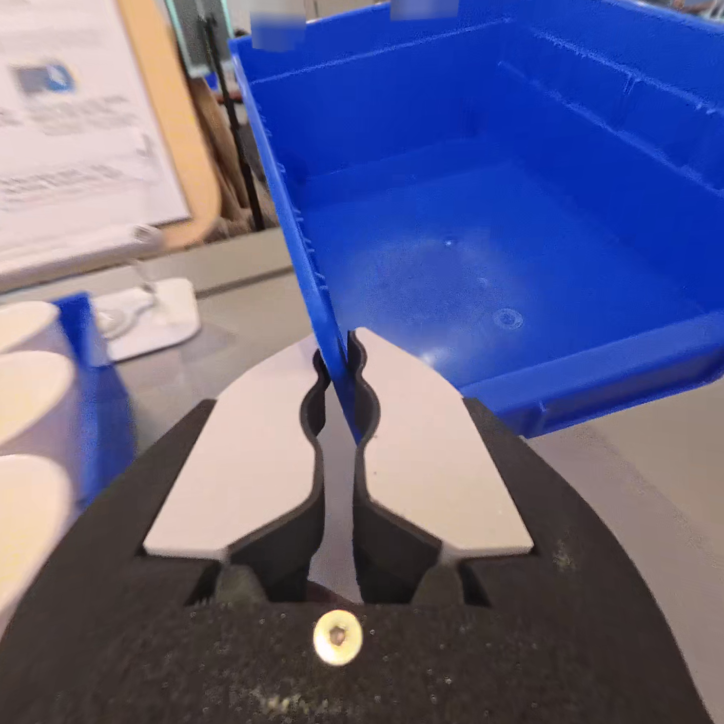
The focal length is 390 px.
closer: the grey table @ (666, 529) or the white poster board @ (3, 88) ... The grey table
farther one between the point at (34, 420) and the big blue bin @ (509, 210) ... The big blue bin @ (509, 210)
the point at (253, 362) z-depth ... 15 inches
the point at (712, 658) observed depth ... 8 inches
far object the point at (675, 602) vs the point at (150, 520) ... The point at (675, 602)
